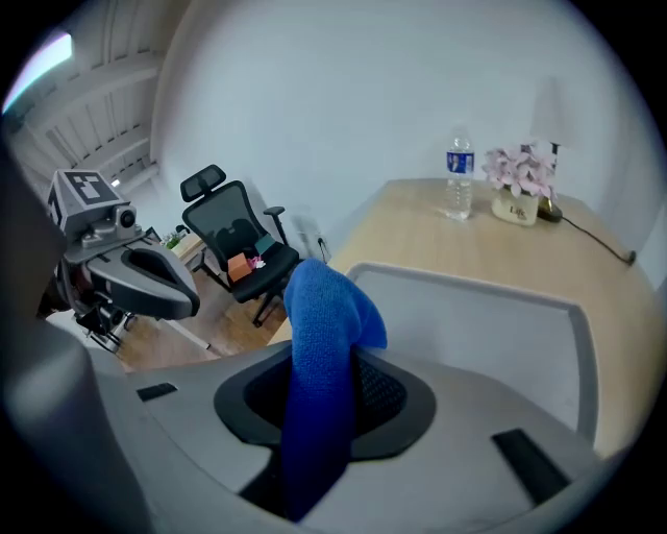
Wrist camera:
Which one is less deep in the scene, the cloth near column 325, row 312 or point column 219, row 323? The cloth near column 325, row 312.
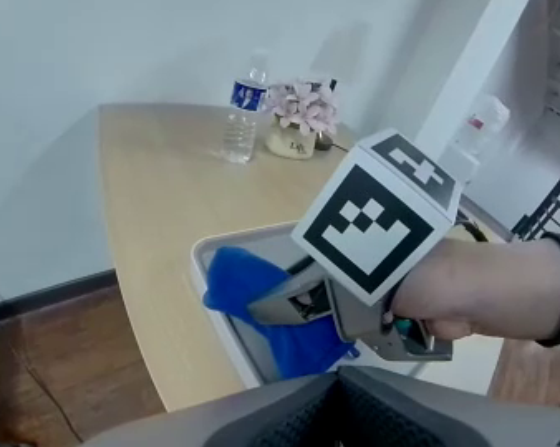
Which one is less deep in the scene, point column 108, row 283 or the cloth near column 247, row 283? The cloth near column 247, row 283.
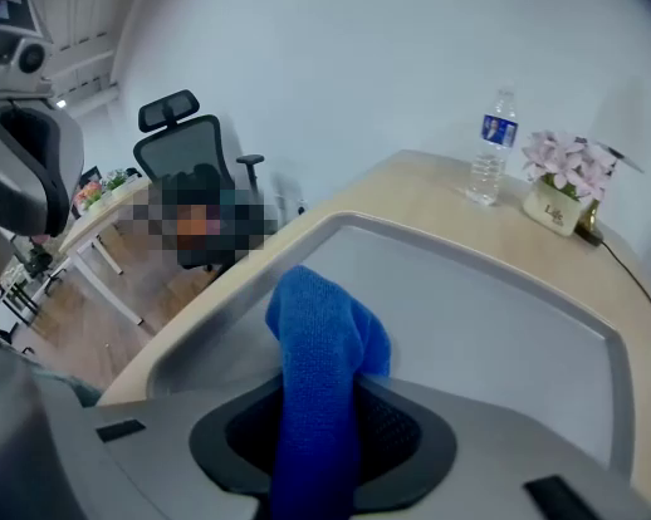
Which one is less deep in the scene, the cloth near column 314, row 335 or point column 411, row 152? The cloth near column 314, row 335.
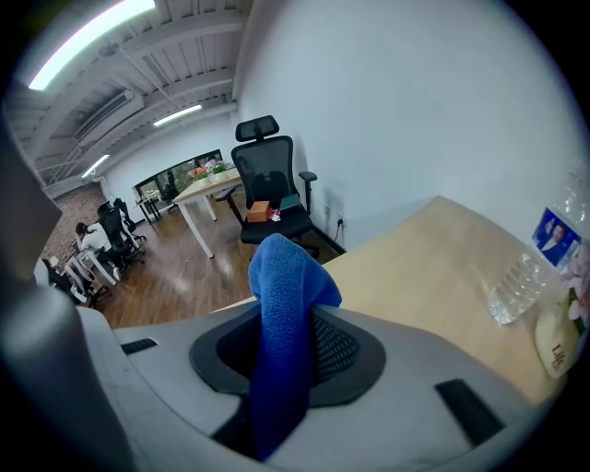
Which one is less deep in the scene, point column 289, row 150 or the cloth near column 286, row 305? The cloth near column 286, row 305.
